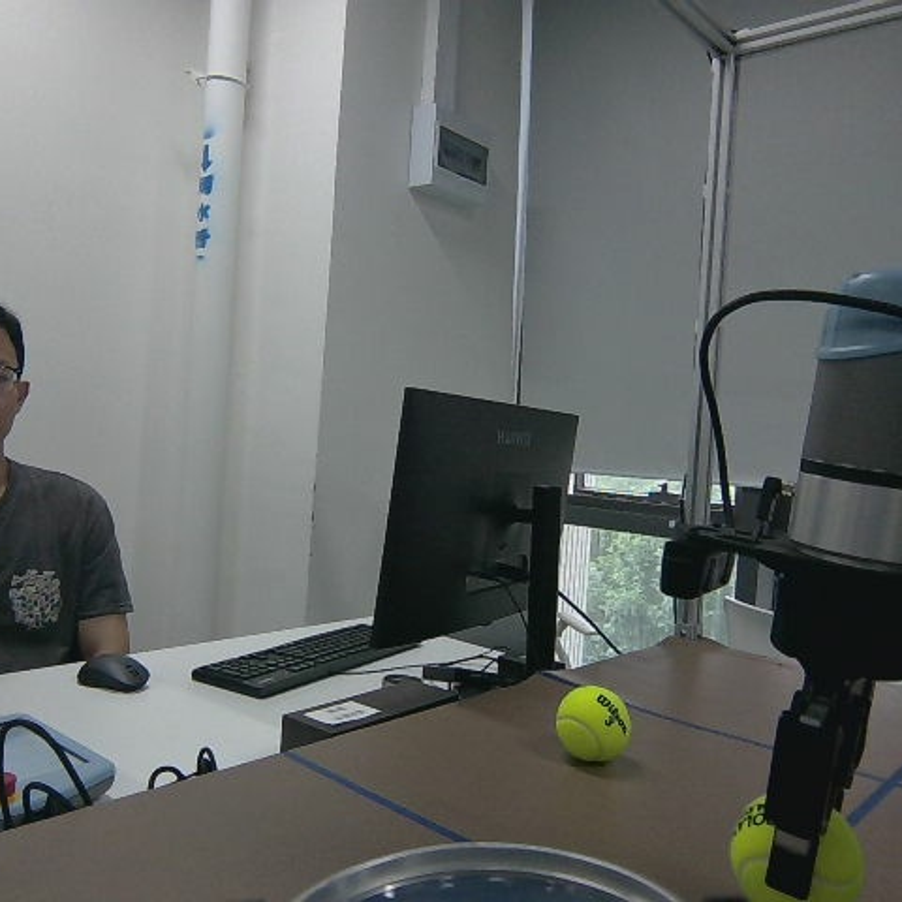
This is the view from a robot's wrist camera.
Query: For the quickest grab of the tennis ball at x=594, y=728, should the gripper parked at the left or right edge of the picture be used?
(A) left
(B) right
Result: B
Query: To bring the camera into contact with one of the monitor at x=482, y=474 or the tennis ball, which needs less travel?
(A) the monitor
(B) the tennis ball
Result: B
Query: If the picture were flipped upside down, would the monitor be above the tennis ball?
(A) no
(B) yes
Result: A
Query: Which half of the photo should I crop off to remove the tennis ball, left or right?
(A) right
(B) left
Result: A
